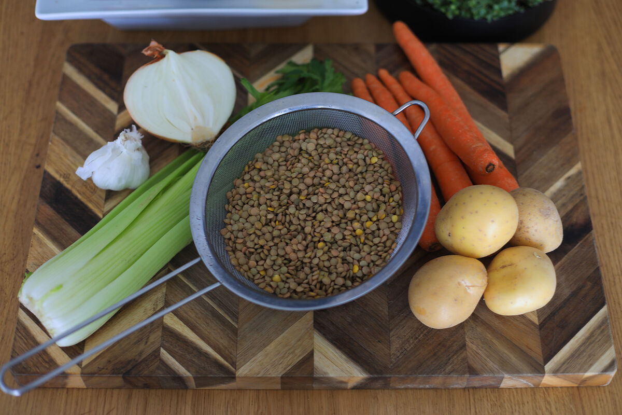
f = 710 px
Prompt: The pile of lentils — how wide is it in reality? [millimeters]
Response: Maybe 142 millimeters.

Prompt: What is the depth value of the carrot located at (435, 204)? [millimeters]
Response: 581 millimeters or so.

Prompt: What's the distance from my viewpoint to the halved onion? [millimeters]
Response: 592 millimeters.

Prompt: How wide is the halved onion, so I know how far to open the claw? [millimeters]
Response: It's about 91 millimeters across.

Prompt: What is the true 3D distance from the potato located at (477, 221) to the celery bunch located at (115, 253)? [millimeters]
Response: Estimated: 277 millimeters.

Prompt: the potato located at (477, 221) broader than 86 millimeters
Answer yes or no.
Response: no

